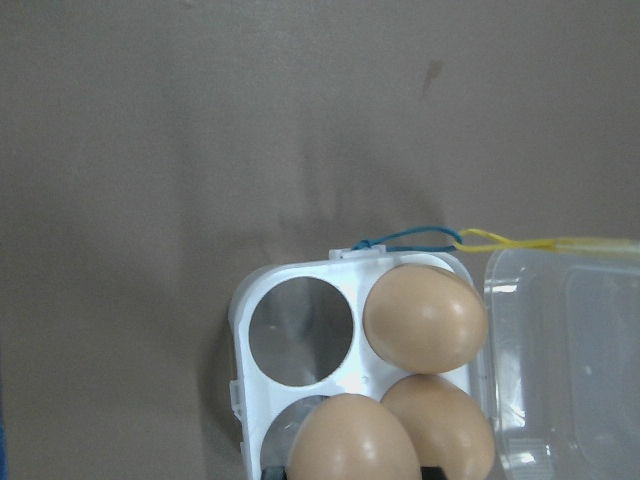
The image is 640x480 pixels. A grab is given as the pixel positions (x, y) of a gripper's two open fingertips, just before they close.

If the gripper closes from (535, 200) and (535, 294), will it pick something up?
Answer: Yes

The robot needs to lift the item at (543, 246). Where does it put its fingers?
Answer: [[534, 275], [541, 218]]

